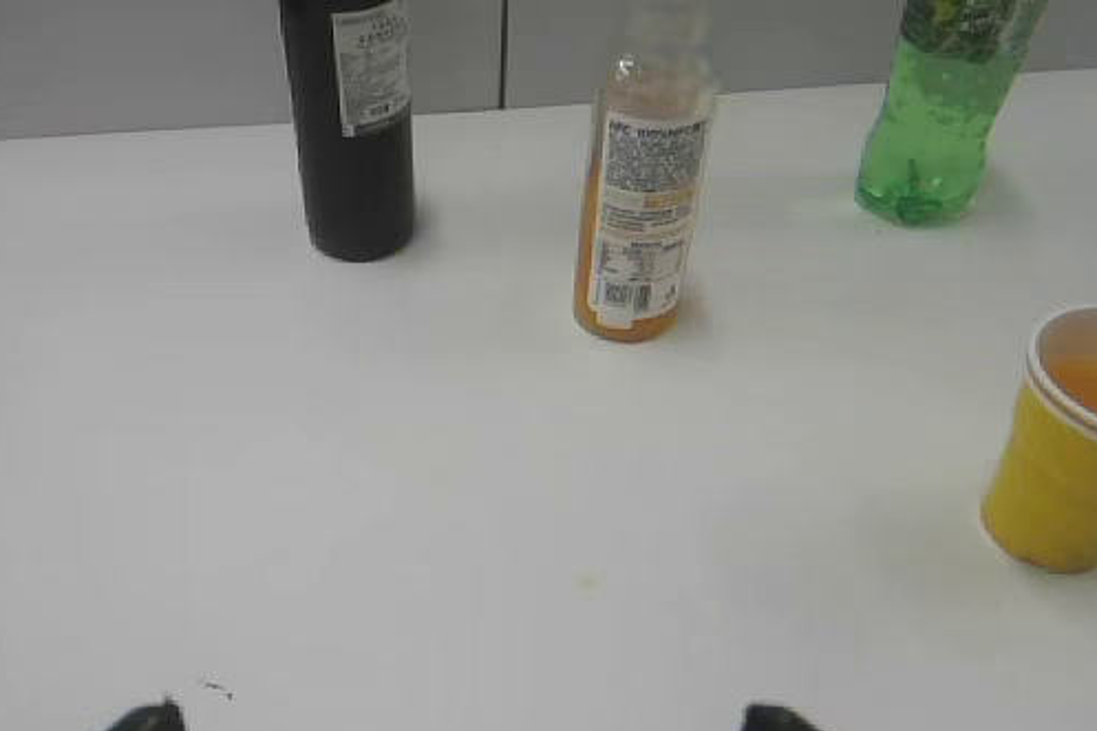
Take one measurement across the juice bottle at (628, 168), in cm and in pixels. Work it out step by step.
True span ≈ 4.7 cm
Opposite edges: (589, 162), (700, 180)
Span in the image = √((700 − 589)² + (180 − 162)²) = 112 px
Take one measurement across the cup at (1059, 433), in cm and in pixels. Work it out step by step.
True span ≈ 10.2 cm
Opposite edges: (1059, 314), (1059, 570)
Span in the image = 570 − 314 = 256 px
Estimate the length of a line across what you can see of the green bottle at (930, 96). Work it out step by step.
True span ≈ 5.3 cm
Opposite edges: (890, 82), (994, 119)
Span in the image = √((994 − 890)² + (119 − 82)²) = 110 px
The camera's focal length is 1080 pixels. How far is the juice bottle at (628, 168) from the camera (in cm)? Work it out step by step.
Distance = focal length × true span / span in the image = 1080 × 4.7 / 112 = 45.3 cm
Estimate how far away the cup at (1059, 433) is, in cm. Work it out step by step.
Distance = focal length × true span / span in the image = 1080 × 10.2 / 256 = 43.0 cm
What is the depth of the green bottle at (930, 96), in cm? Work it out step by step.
Distance = focal length × true span / span in the image = 1080 × 5.3 / 110 = 52.0 cm
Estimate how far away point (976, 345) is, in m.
0.522
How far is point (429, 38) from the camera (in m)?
0.644
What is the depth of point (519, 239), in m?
0.589
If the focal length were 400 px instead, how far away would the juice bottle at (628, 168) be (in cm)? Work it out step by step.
Distance = focal length × true span / span in the image = 400 × 4.7 / 112 = 16.8 cm
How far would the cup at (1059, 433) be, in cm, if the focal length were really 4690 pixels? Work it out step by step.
Distance = focal length × true span / span in the image = 4690 × 10.2 / 256 = 186.9 cm
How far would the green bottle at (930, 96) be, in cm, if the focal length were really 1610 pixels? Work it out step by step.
Distance = focal length × true span / span in the image = 1610 × 5.3 / 110 = 77.6 cm
